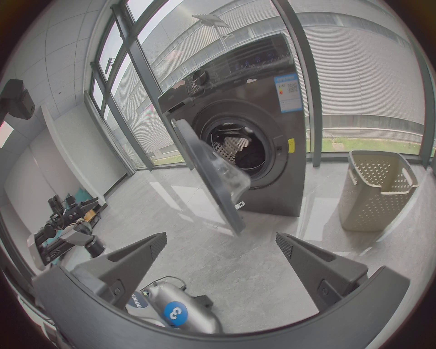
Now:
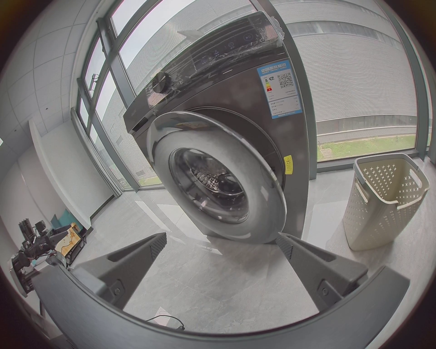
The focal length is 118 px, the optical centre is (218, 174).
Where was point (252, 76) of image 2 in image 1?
[269, 82]
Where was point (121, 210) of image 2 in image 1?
[136, 187]
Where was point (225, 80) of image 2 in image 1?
[251, 83]
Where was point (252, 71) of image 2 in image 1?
[270, 79]
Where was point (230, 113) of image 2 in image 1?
[252, 106]
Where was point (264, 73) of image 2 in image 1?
[278, 81]
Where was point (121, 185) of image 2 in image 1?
[134, 165]
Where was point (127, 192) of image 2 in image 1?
[140, 171]
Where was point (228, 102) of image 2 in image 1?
[252, 98]
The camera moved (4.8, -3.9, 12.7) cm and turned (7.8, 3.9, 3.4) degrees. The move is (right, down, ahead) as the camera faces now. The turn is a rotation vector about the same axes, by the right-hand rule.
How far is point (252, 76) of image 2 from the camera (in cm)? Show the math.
In image 1: (269, 82)
Lens distortion: too large to triangulate
Depth by eye ≈ 18.7 cm
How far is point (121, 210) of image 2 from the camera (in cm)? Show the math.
In image 1: (136, 187)
Lens distortion: too large to triangulate
Depth by eye ≈ 174.6 cm
